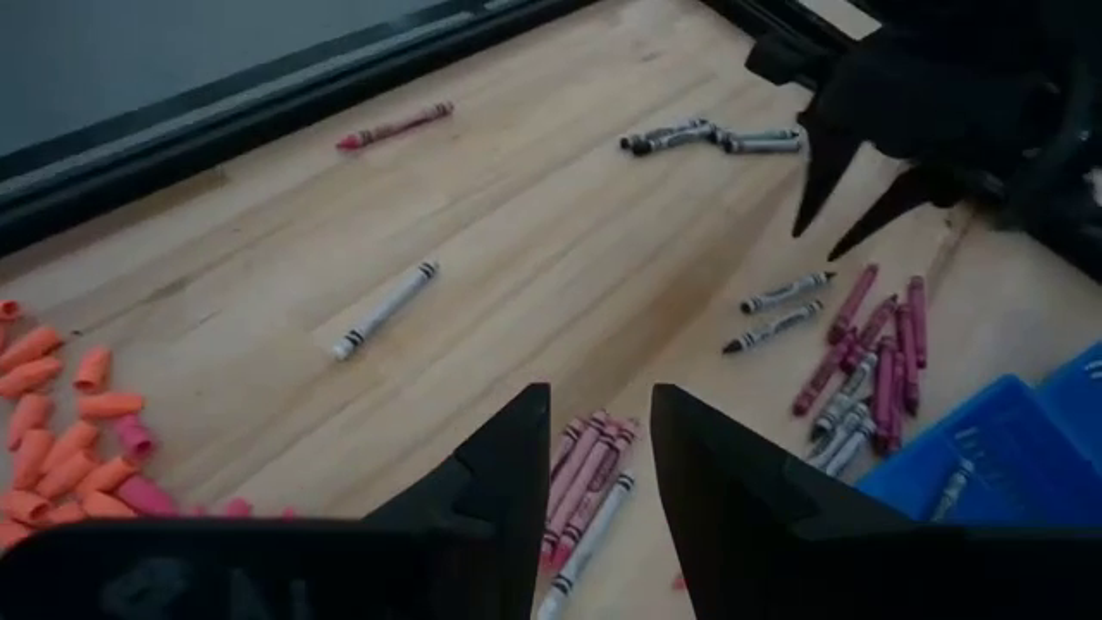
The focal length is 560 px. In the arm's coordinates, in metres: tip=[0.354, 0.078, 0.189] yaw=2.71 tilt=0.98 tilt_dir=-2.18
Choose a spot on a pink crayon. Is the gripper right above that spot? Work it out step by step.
Pink crayon: at (617, 455)
Spot straight below the gripper: (474, 580)
Gap right in the picture ~ 0.070 m
Gap up in the picture ~ 0.063 m
Picture right, in the arm's axes = (cos(yaw), sin(yaw)) = (cos(2.71), sin(2.71)) = (-0.908, 0.418)
Picture up, in the arm's axes = (-sin(yaw), cos(yaw)) = (-0.418, -0.908)
Move = gap right * picture right + gap up * picture up = 0.070 * (-0.908, 0.418) + 0.063 * (-0.418, -0.908) = (-0.090, -0.028) m
Goal = tip + move = (0.354, 0.078) + (-0.090, -0.028) = (0.264, 0.050) m
Distance to move = sqrt((-0.090)**2 + (-0.028)**2) = 0.094 m
Lined up (within 0.02 m)? 0.094 >= 0.02, so no
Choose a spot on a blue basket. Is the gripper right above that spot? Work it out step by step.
Blue basket: at (1027, 433)
Spot straight below the gripper: (474, 580)
Gap right in the picture ~ 0.310 m
Gap up in the picture ~ 0.081 m
Picture right, in the arm's axes = (cos(yaw), sin(yaw)) = (cos(2.71), sin(2.71)) = (-0.908, 0.418)
Picture up, in the arm's axes = (-sin(yaw), cos(yaw)) = (-0.418, -0.908)
Move = gap right * picture right + gap up * picture up = 0.310 * (-0.908, 0.418) + 0.081 * (-0.418, -0.908) = (-0.315, 0.056) m
Goal = tip + move = (0.354, 0.078) + (-0.315, 0.056) = (0.039, 0.134) m
Distance to move = sqrt((-0.315)**2 + 0.056**2) = 0.320 m
Lined up (within 0.02 m)? 0.320 >= 0.02, so no
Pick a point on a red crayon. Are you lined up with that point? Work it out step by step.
Red crayon: at (848, 310)
Spot straight below the gripper: (474, 580)
Gap right in the picture ~ 0.249 m
Gap up in the picture ~ 0.182 m
Picture right, in the arm's axes = (cos(yaw), sin(yaw)) = (cos(2.71), sin(2.71)) = (-0.908, 0.418)
Picture up, in the arm's axes = (-sin(yaw), cos(yaw)) = (-0.418, -0.908)
Move = gap right * picture right + gap up * picture up = 0.249 * (-0.908, 0.418) + 0.182 * (-0.418, -0.908) = (-0.302, -0.061) m
Goal = tip + move = (0.354, 0.078) + (-0.302, -0.061) = (0.052, 0.017) m
Distance to move = sqrt((-0.302)**2 + (-0.061)**2) = 0.308 m
Lined up (within 0.02 m)? 0.308 >= 0.02, so no
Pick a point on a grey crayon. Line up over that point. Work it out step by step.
Grey crayon: at (813, 281)
Spot straight below the gripper: (474, 580)
Gap right in the picture ~ 0.227 m
Gap up in the picture ~ 0.203 m
Picture right, in the arm's axes = (cos(yaw), sin(yaw)) = (cos(2.71), sin(2.71)) = (-0.908, 0.418)
Picture up, in the arm's axes = (-sin(yaw), cos(yaw)) = (-0.418, -0.908)
Move = gap right * picture right + gap up * picture up = 0.227 * (-0.908, 0.418) + 0.203 * (-0.418, -0.908) = (-0.291, -0.089) m
Goal = tip + move = (0.354, 0.078) + (-0.291, -0.089) = (0.063, -0.011) m
Distance to move = sqrt((-0.291)**2 + (-0.089)**2) = 0.304 m
Lined up before the move (within 0.02 m)? 0.304 >= 0.02, so no
